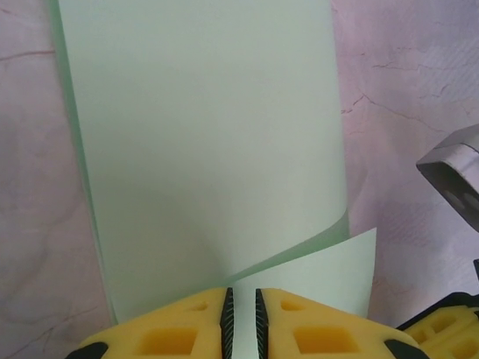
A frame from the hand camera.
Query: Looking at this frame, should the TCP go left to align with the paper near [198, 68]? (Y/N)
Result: Y
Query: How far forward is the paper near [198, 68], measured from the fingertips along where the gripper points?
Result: 3 centimeters
